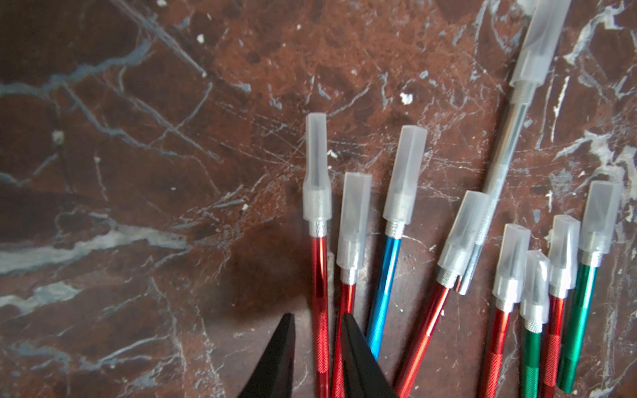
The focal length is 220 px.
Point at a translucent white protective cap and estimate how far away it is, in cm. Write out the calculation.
Pixel: (403, 184)
Endpoints: (392, 171), (418, 176)
Span in the image = sqrt((418 - 392)^2 + (176 - 171)^2) = 26 px
True span ≈ 1.1 cm
Distance from the camera = focal length * true span / span in the image = 220 * 1.1 / 26 = 9.3 cm
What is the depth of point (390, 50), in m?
0.097
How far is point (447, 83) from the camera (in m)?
0.105
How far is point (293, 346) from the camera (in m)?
0.095
